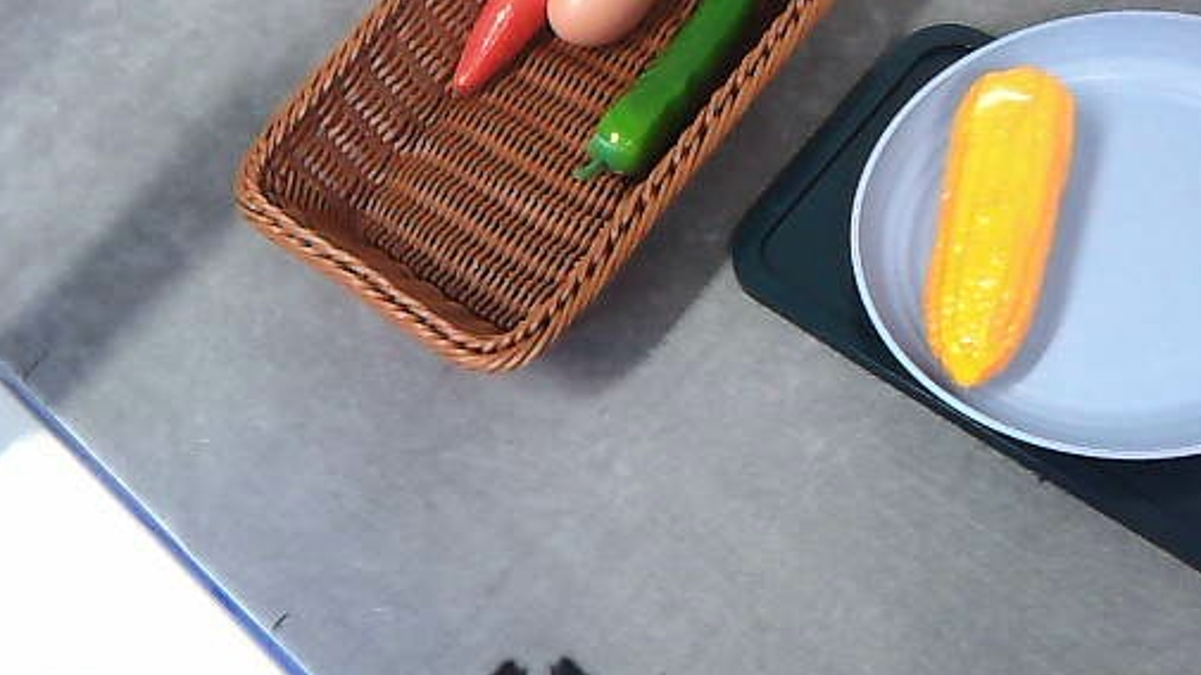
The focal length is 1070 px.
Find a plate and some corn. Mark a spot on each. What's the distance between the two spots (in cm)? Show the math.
Plate: at (1145, 360), depth ≈ 41.9 cm
Corn: at (1014, 127), depth ≈ 42.5 cm
Offset in the image plane ≈ 10.4 cm
Depth offset = 42.5 − 41.9 = 0.6 cm
Distance = √(offset in the image plane² + depth offset²) = √(10.4² + 0.6²) = 10.4 cm
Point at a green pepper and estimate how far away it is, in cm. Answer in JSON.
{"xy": [643, 122], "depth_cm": 47.9}
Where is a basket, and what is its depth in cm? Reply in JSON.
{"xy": [436, 200], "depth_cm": 53.9}
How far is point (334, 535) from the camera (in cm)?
49.4
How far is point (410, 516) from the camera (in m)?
0.487
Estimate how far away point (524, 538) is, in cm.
46.9
